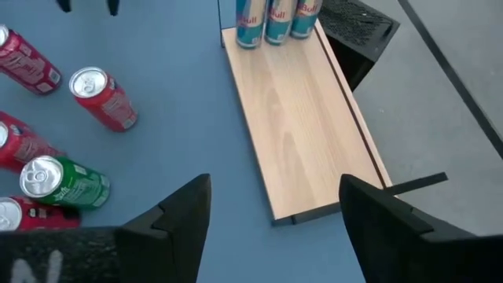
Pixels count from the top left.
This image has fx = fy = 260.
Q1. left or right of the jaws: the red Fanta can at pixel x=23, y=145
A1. Left.

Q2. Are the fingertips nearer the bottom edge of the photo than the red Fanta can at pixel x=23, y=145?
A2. Yes.

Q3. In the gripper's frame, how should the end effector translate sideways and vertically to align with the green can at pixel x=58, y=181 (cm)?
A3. Left by 26.4 cm; down by 10.5 cm.

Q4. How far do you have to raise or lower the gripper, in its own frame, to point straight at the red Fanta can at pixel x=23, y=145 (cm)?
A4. Down by 7.5 cm.

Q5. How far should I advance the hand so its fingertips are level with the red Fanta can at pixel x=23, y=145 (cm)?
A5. 24.2 cm.

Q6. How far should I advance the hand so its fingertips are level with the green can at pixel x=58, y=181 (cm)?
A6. 19.0 cm.

